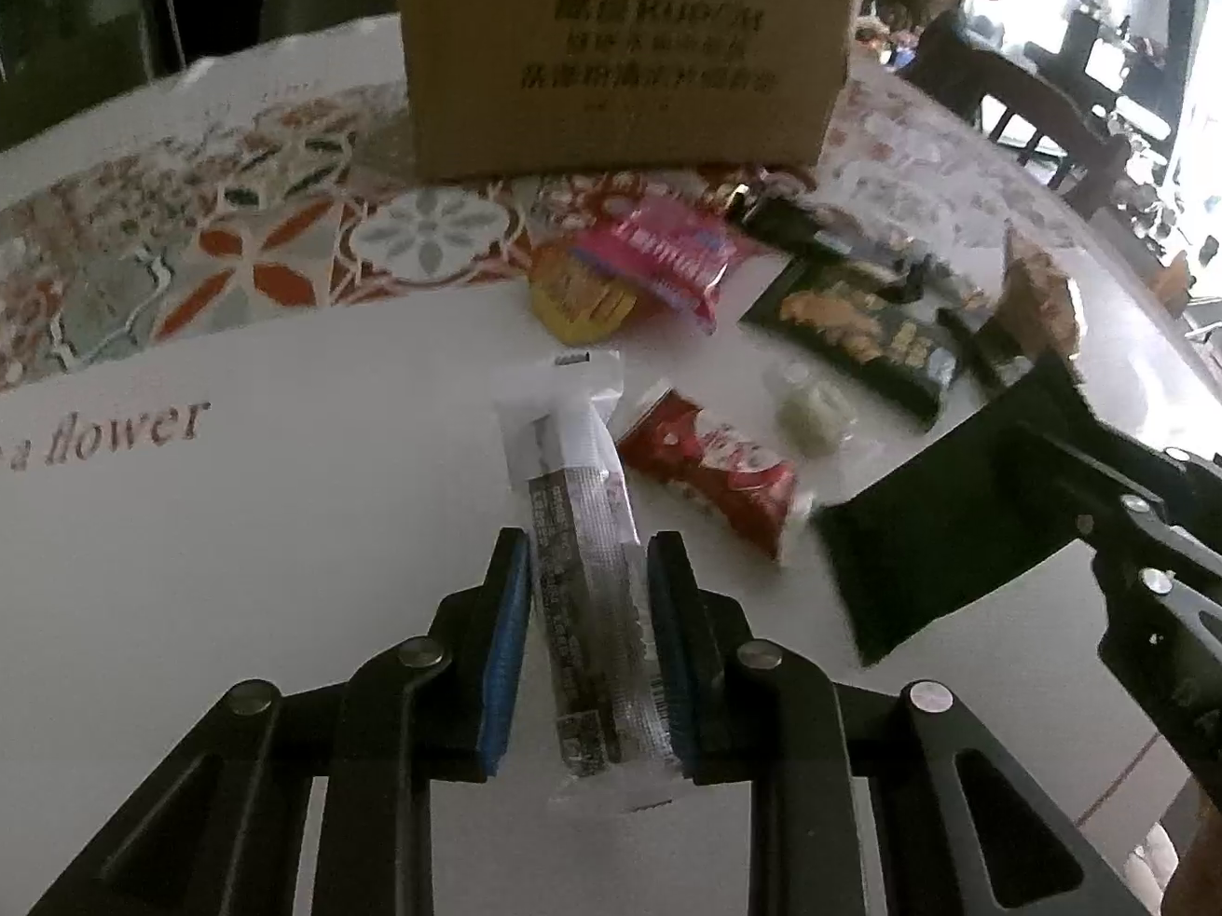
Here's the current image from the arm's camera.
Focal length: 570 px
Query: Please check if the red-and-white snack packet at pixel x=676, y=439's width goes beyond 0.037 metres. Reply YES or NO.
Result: NO
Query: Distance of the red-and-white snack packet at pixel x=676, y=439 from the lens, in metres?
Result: around 0.156 metres
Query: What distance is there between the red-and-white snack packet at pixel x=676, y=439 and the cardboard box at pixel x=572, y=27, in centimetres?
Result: around 18.9 centimetres
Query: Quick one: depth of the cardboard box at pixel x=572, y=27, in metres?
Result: around 0.216 metres
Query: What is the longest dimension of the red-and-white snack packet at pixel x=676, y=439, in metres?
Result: around 0.054 metres
